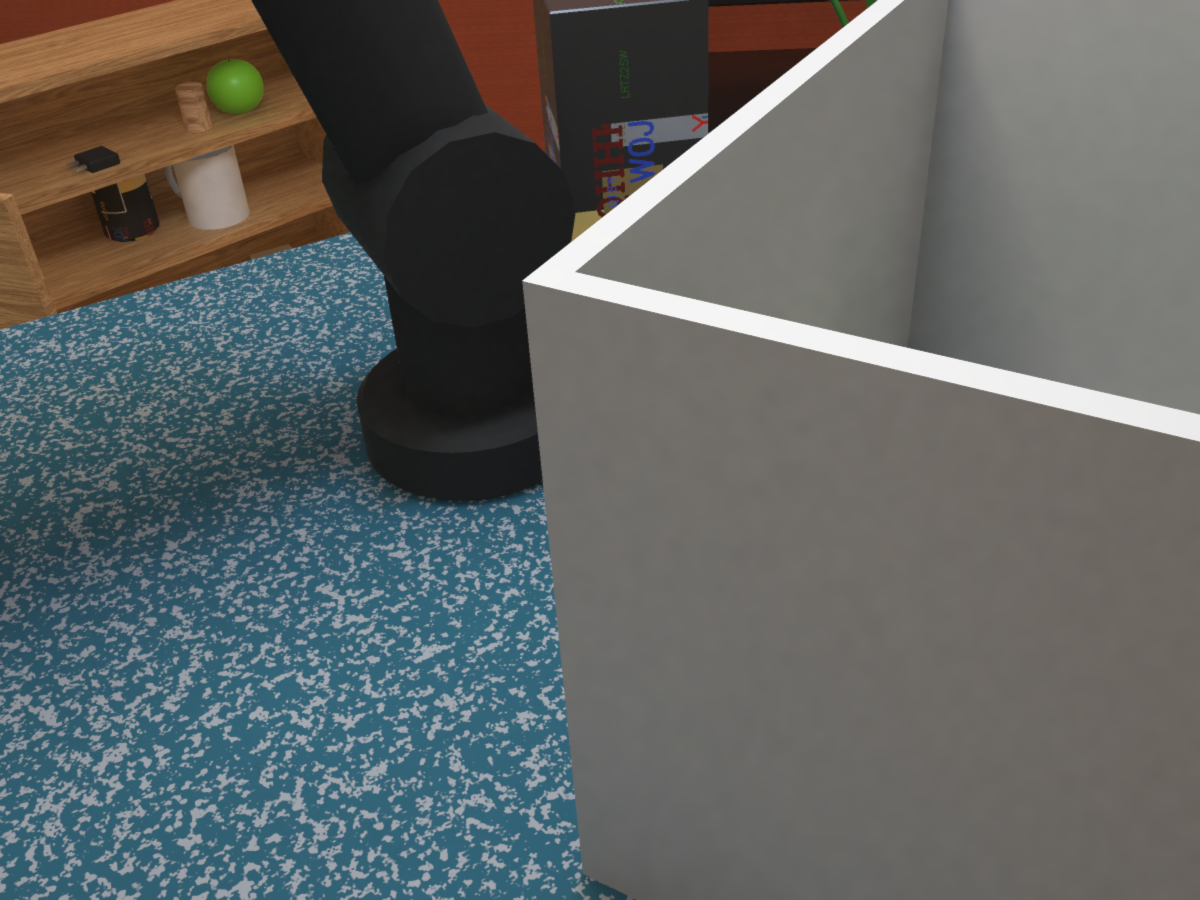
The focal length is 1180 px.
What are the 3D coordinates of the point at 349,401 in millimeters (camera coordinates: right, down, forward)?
(-134, -26, 630)

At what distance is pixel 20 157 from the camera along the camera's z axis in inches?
63.05

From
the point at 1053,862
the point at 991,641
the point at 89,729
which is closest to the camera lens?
the point at 991,641

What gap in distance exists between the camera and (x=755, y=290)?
36.4 cm

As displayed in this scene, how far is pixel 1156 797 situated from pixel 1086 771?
0.046ft

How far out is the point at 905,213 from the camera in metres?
0.493

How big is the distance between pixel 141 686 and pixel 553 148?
30.6 cm

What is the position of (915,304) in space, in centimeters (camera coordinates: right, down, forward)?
(14.6, -6.7, 54.5)

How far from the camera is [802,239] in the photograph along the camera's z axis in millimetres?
390

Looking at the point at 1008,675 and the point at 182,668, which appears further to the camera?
the point at 182,668

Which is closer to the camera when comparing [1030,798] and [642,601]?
[1030,798]

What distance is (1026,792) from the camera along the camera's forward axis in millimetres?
266

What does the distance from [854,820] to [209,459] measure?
1.316 feet

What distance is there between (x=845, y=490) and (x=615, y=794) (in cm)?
15.1

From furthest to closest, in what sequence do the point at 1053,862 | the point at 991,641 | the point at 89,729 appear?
the point at 89,729 > the point at 1053,862 > the point at 991,641

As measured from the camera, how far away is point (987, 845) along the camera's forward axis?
28.2cm

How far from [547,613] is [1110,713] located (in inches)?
11.00

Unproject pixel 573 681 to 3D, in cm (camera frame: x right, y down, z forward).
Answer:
(-0.7, 6.5, 33.4)

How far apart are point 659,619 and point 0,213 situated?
107.2cm

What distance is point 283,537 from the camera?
54.0 centimetres

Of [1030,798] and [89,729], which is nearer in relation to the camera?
[1030,798]

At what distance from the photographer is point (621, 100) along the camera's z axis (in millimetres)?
533

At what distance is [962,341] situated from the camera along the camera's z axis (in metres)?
0.543
